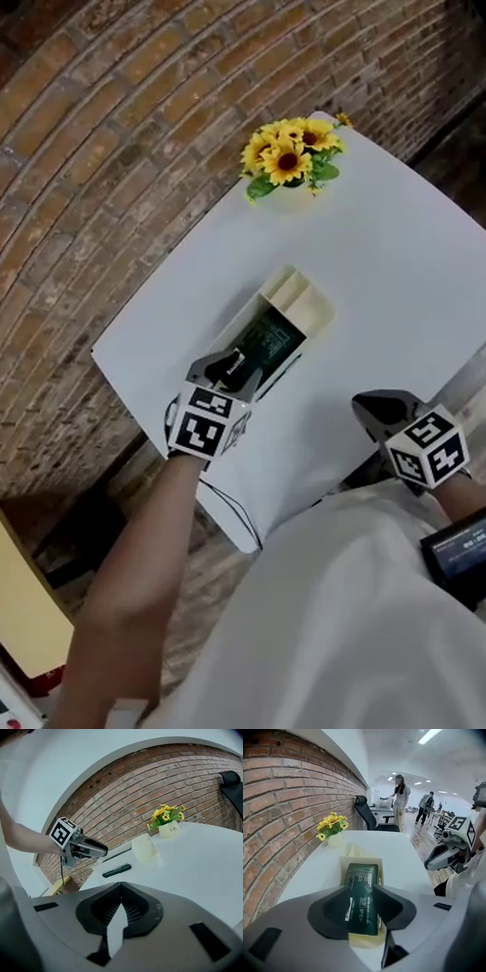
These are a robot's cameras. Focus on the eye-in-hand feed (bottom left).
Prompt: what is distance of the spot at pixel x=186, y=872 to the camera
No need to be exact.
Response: 6 in

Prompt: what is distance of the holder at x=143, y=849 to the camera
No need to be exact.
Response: 10 in

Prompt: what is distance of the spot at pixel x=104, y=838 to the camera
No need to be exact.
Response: 25 in

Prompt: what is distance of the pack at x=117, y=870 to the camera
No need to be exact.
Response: 10 in

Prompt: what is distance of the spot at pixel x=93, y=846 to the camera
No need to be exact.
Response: 9 in

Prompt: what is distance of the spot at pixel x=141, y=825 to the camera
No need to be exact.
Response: 21 in

